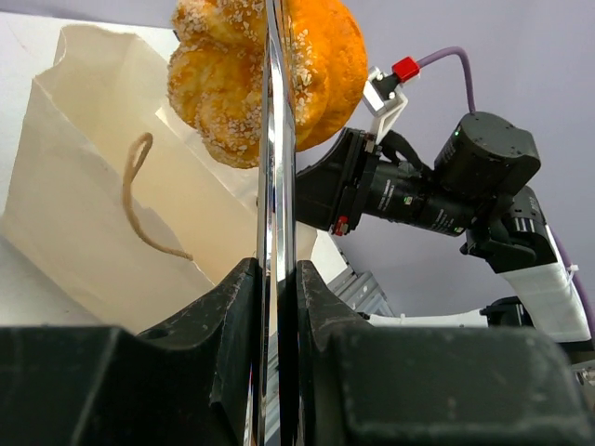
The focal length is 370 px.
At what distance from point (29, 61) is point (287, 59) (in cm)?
63.9

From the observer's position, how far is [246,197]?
41.1 cm

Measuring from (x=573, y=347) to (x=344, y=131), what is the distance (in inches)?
15.52

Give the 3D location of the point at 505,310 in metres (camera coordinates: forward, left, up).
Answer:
(0.531, -0.315, -0.124)

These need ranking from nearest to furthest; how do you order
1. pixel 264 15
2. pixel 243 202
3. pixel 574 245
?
pixel 264 15, pixel 243 202, pixel 574 245

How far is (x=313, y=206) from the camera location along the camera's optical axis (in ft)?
1.185

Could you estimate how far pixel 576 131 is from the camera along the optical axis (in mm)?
601

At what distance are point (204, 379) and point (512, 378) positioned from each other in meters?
0.037

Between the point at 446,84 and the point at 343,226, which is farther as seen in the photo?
the point at 446,84

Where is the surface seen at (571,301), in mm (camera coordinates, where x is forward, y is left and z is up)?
(407, -317, -85)

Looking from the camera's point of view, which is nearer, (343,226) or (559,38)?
(343,226)

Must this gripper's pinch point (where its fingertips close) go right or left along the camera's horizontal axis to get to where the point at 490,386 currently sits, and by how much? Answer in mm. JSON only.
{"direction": "right", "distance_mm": 22}

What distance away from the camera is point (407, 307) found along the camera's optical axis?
0.935m

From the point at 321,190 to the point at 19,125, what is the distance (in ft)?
1.623

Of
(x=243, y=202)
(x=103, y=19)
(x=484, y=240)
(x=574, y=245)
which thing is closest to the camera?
(x=484, y=240)

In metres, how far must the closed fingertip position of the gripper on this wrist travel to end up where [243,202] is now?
0.270

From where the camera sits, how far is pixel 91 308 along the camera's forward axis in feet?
1.606

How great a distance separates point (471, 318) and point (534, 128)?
1.162ft

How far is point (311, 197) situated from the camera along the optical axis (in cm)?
36.0

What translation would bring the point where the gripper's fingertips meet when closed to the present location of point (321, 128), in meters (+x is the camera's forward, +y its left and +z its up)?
(0.072, -0.024, 0.076)

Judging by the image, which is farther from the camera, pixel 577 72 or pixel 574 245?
pixel 574 245

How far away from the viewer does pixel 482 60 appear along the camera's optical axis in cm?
65.3

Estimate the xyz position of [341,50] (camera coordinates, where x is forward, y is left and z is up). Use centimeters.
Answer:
(20.8, -2.9, 10.1)

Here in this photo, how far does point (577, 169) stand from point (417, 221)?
0.461 m

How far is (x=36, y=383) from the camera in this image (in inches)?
1.22

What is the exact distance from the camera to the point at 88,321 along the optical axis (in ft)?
1.652

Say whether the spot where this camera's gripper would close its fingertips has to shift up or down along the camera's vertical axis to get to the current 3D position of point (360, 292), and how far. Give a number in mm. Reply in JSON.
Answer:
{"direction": "down", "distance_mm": 146}
